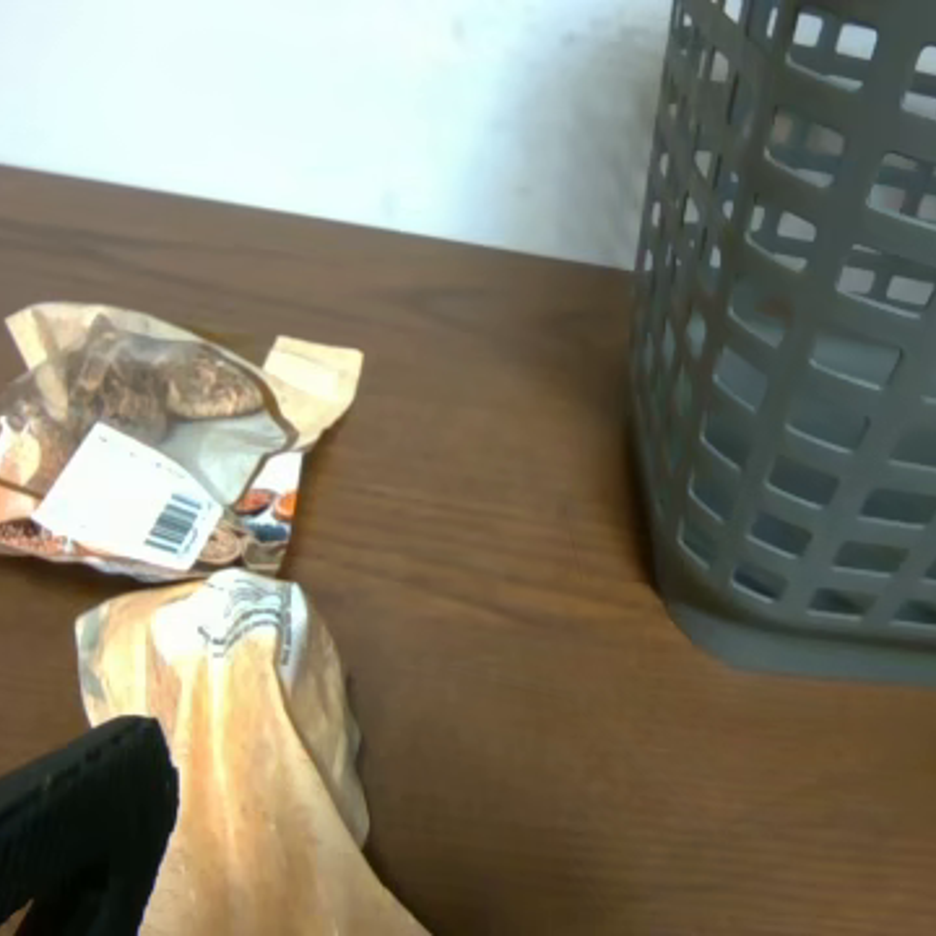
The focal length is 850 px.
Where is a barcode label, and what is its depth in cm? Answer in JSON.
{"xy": [131, 505], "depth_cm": 27.4}
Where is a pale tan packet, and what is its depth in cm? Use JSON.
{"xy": [206, 653], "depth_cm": 21.8}
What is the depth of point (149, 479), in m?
0.282
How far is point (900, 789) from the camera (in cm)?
29.2
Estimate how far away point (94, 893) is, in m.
0.086
